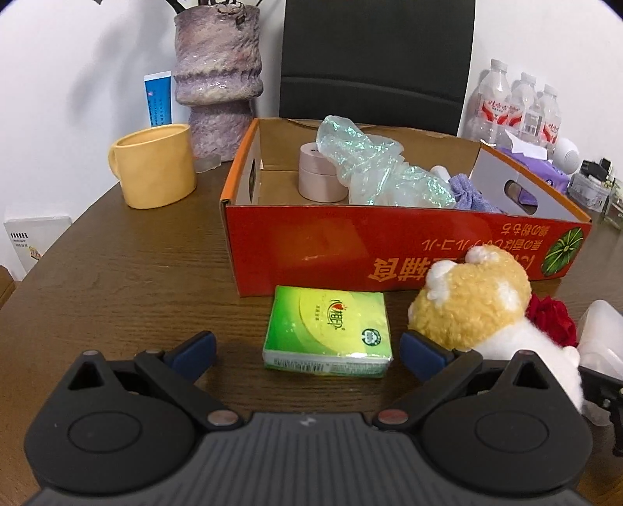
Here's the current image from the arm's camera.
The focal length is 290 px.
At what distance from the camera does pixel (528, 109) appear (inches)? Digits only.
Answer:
14.6
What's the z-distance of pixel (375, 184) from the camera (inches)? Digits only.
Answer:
8.6
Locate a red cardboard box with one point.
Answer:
(312, 249)
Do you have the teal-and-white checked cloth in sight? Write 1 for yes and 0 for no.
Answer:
0
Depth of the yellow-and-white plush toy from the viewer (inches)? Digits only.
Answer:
4.8
